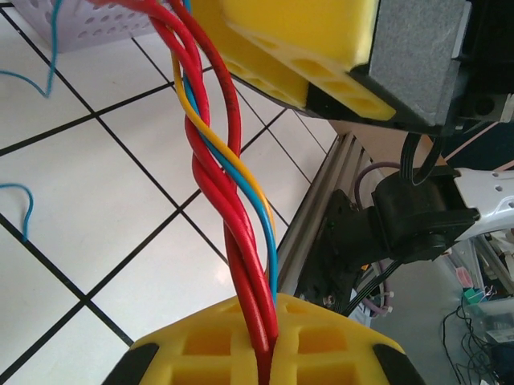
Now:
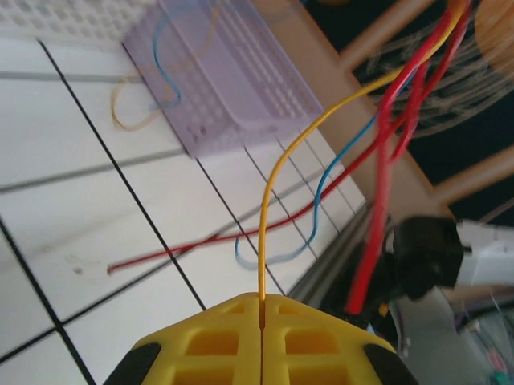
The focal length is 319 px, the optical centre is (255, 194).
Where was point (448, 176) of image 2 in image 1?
hidden
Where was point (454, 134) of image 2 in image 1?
hidden
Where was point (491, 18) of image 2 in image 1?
out of view
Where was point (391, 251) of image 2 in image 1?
[372, 206]
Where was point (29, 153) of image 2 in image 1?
out of view
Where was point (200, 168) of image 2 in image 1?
[111, 137]
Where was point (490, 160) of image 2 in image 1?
hidden
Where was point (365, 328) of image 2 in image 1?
[347, 294]
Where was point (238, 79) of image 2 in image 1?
out of view
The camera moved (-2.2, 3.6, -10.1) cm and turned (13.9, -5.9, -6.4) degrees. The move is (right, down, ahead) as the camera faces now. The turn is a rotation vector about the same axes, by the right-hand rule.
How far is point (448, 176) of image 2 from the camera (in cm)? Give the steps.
In image 1: hidden, so can't triangulate
Depth by eye ~ 64.4 cm
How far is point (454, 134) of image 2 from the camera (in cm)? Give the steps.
In image 1: hidden, so can't triangulate
Depth by eye ~ 62.0 cm
